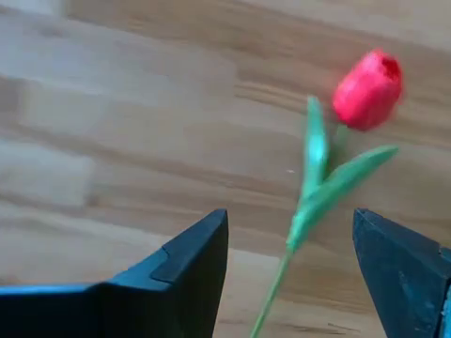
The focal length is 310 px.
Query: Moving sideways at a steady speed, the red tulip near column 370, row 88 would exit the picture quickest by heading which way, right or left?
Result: right
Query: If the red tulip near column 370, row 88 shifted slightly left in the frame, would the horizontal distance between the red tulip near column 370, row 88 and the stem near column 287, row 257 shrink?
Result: yes
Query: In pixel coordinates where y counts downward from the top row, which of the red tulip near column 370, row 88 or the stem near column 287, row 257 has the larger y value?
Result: the stem
